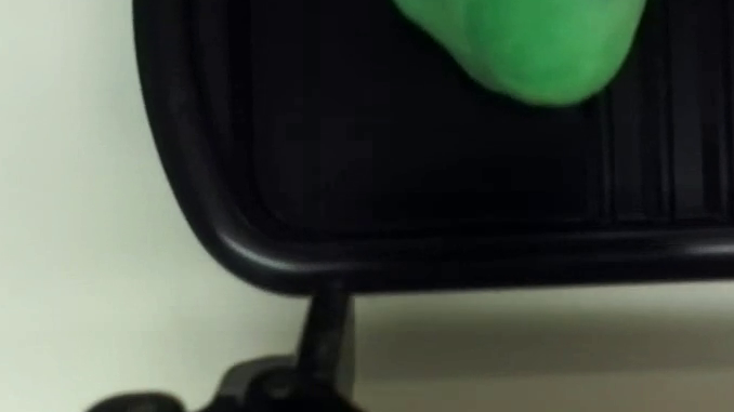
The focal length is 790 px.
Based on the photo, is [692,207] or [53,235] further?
[53,235]

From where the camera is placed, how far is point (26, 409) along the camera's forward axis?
0.256 meters

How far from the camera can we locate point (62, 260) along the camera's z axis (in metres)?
0.254

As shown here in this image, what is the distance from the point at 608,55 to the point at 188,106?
11.4cm

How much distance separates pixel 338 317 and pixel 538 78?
8.7cm

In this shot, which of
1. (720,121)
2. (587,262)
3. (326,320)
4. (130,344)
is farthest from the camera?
(130,344)

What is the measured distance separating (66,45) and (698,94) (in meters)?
0.194

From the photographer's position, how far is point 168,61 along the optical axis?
22.3 cm

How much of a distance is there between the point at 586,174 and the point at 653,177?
2.0 centimetres

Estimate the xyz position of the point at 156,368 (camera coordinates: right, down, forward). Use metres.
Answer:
(-0.065, 0.051, 0.252)

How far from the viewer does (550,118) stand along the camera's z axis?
0.237 meters

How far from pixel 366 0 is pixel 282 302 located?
9.6 cm

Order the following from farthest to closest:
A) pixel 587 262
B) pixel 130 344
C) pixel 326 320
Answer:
pixel 130 344 > pixel 587 262 > pixel 326 320

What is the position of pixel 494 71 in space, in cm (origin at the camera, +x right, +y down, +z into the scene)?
(3.2, -3.4, 19.9)

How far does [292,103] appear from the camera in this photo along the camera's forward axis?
24.4 centimetres

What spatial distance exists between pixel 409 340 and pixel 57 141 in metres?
0.126

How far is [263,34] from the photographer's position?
24.4 centimetres

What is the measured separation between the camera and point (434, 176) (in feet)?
0.790

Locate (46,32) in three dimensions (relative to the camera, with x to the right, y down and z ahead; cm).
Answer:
(-10.0, -5.4, 25.3)

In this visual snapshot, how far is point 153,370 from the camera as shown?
0.252m

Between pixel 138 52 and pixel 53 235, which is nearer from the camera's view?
pixel 138 52

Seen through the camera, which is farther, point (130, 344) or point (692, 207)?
point (130, 344)

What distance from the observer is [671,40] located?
0.232m
